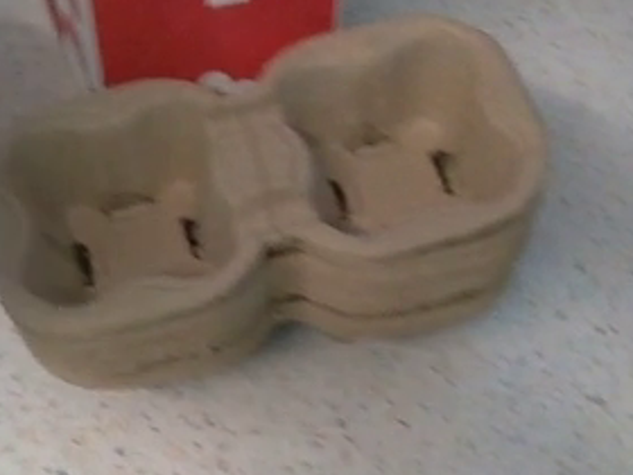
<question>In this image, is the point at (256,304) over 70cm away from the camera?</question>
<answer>No.</answer>
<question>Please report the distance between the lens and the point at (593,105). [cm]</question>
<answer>It's 52.3cm away.</answer>
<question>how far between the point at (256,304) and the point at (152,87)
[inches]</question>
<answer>Close to 3.8in.</answer>
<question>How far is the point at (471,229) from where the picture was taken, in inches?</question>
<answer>I'd say 12.6in.</answer>
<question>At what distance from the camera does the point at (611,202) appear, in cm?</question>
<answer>48.1cm, roughly.</answer>
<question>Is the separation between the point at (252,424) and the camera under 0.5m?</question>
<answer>Yes.</answer>
